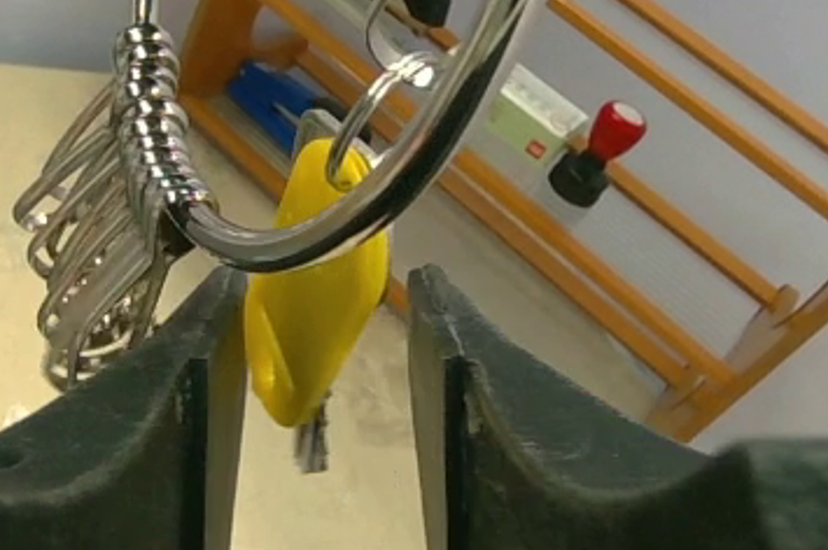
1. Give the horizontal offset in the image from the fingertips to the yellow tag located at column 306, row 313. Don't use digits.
Left by three millimetres.
